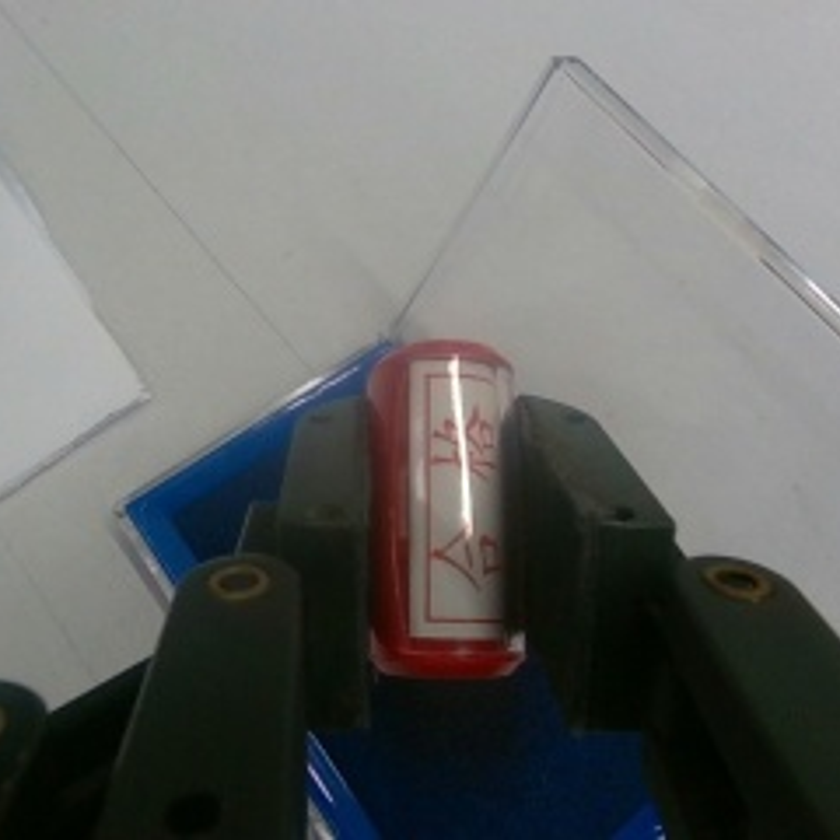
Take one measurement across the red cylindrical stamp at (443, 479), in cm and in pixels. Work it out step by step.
True size ≈ 4.1 cm
Endpoints: (442, 341), (446, 677)
Size in the image = √((446 - 442)² + (677 - 341)²) = 336 px
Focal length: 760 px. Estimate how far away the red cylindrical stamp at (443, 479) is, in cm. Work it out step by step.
Depth = focal length · true size / size in the image = 760 · 4.1 / 336 = 9.3 cm
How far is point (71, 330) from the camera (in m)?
0.216
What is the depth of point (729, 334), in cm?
23.0
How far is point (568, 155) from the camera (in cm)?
25.4
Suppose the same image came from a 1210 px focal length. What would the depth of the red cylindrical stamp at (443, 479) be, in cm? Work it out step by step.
Depth = focal length · true size / size in the image = 1210 · 4.1 / 336 = 14.8 cm
